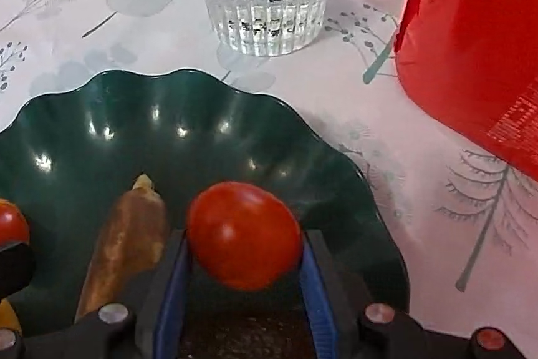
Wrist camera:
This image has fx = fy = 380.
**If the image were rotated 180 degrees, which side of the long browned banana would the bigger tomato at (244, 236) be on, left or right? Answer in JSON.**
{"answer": "left"}

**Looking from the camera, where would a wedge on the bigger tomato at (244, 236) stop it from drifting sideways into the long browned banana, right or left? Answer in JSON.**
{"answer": "left"}

